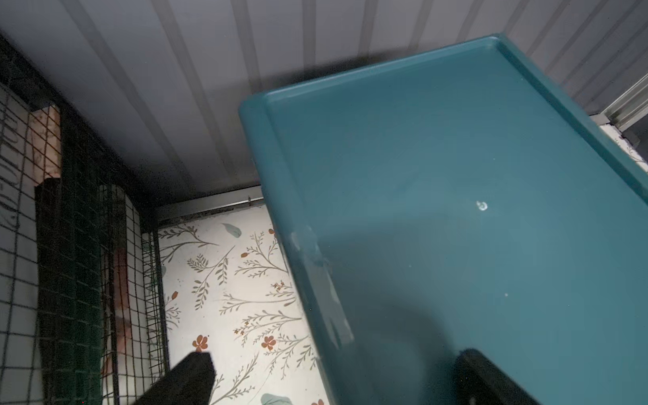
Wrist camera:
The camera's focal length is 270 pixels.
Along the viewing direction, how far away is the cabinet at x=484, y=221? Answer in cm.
About 11.9 centimeters.
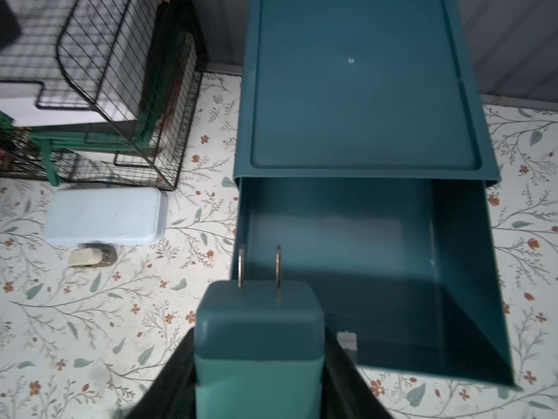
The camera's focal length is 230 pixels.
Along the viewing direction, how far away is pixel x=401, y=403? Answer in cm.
About 32.7 centimeters.
